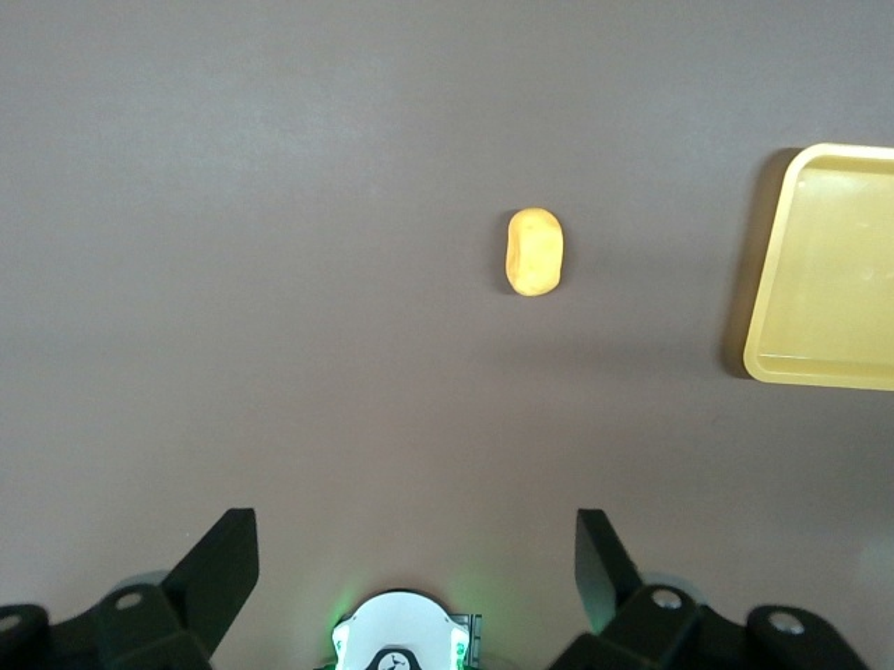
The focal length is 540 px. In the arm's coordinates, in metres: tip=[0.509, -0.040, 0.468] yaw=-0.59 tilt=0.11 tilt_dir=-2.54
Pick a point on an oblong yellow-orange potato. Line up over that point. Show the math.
Oblong yellow-orange potato: pixel (535, 244)
Spot straight below the gripper: (458, 318)
Error right in the picture ≈ 0.082 m
Error up in the picture ≈ 0.084 m
Picture right, in the arm's axes = (cos(yaw), sin(yaw)) = (cos(-0.59), sin(-0.59)) = (0.831, -0.556)
Picture up, in the arm's axes = (-sin(yaw), cos(yaw)) = (0.556, 0.831)
Move = error right × picture right + error up × picture up = 0.082 × (0.831, -0.556) + 0.084 × (0.556, 0.831) = (0.115, 0.024) m
Goal = tip + move = (0.509, -0.040) + (0.115, 0.024) = (0.624, -0.016) m
Length of the move = √(0.115² + 0.024²) = 0.117 m
Already lined up (within 0.02 m)? 0.117 ≥ 0.02, so no
